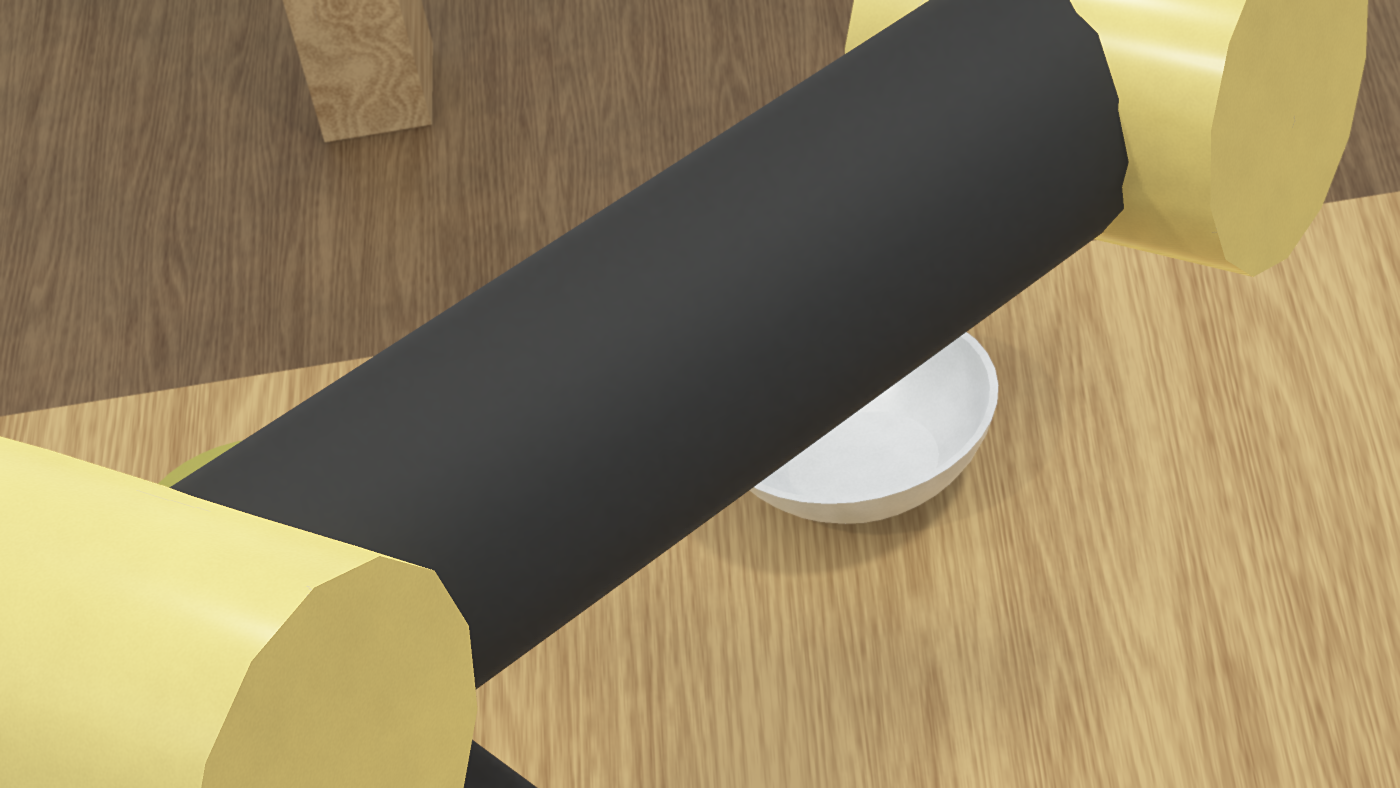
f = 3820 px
**Question:** How much larger is the depth of the point at (1321,167) than that of the point at (350,783) in m?
**Answer:** 0.23

**Question:** How much larger is the depth of the point at (1349,166) than that of the point at (947,428) in m?
**Answer:** 1.06

**Question:** How much larger is the depth of the point at (838,468) than that of the point at (339,496) in m?
**Answer:** 0.61

**Question:** What's the camera depth reading for the point at (349,32) in m?
**Answer:** 2.63

**Question:** distance the point at (1349,166) and the point at (349,32)
Report lengths in m.
**Answer:** 0.69

